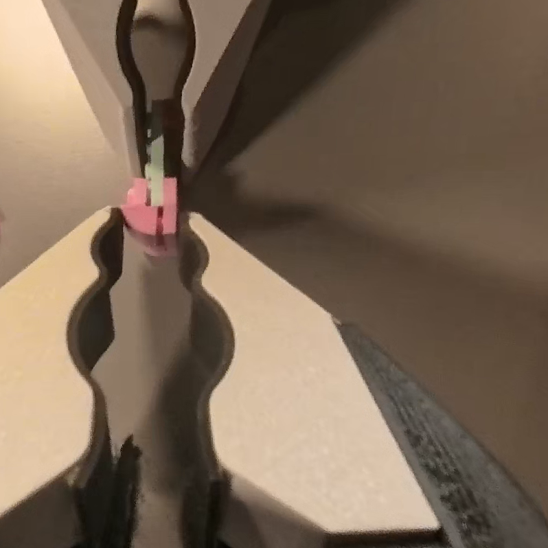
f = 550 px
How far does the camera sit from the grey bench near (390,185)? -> 0.156 metres
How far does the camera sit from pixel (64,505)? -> 0.064 metres
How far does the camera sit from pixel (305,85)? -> 0.166 metres
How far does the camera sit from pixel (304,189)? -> 0.157 metres
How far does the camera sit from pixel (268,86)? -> 0.167 metres
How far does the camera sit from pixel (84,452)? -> 0.069 metres
